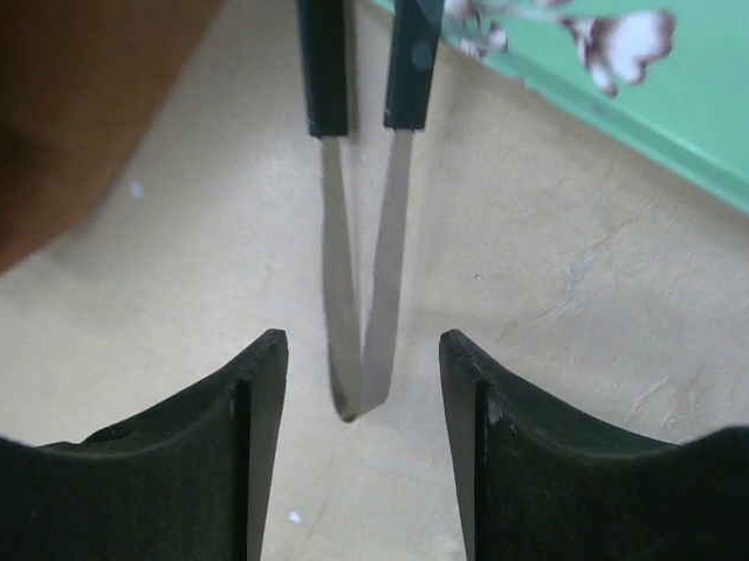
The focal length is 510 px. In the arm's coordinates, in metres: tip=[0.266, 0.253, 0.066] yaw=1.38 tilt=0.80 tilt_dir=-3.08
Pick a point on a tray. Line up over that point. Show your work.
Tray: pixel (712, 82)
Going straight down, the gripper lands at: (400, 308)
Offset right in the picture: about 0.105 m
Offset up in the picture: about 0.080 m
Picture right, in the arm's axes = (cos(yaw), sin(yaw)) = (cos(1.38), sin(1.38)) = (0.190, 0.982)
Picture up, in the arm's axes = (-sin(yaw), cos(yaw)) = (-0.982, 0.190)
Move = offset right * picture right + offset up * picture up = 0.105 * (0.190, 0.982) + 0.080 * (-0.982, 0.190) = (-0.059, 0.118) m
Target = tip + move = (0.266, 0.253) + (-0.059, 0.118) = (0.207, 0.371) m
Length of the move = sqrt((-0.059)^2 + 0.118^2) = 0.132 m
Lined up before moving (within 0.02 m)? 0.132 >= 0.02, so no
